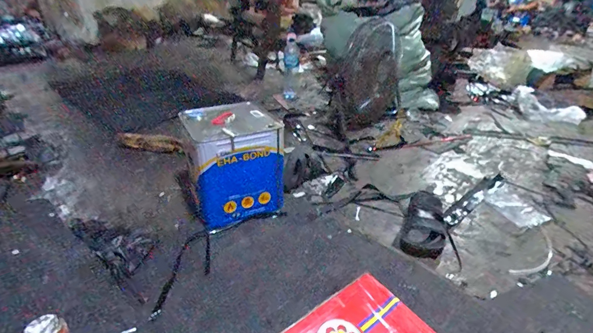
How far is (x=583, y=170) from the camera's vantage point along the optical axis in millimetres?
1237

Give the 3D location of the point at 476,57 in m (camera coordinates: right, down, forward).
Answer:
(1.147, -0.696, 2.165)

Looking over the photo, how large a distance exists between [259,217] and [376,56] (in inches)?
33.82

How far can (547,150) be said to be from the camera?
1376 millimetres

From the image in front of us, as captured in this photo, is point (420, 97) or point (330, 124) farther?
point (420, 97)

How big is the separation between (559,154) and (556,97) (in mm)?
605

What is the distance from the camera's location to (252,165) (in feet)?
2.915

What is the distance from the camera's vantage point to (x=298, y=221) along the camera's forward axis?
3.073 feet

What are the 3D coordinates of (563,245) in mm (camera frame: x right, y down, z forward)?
(725, 216, 924)

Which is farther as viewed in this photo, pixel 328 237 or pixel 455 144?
pixel 455 144

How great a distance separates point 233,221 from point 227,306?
22.9cm

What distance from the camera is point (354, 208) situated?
1.020 meters

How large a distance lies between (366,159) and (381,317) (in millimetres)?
858

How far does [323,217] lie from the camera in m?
0.957

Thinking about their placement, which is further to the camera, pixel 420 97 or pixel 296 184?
pixel 420 97

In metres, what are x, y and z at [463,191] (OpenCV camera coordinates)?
(0.551, 0.081, 1.116)

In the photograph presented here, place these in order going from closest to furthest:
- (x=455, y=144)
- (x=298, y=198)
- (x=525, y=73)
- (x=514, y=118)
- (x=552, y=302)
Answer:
(x=552, y=302)
(x=298, y=198)
(x=455, y=144)
(x=514, y=118)
(x=525, y=73)

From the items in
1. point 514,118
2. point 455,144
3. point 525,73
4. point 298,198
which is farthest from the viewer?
point 525,73

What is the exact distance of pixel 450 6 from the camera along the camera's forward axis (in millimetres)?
1969

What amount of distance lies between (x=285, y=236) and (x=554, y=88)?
67.46 inches

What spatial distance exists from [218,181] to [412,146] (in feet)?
2.752

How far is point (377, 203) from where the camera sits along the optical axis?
104.7 cm

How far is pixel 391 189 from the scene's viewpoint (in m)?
1.103
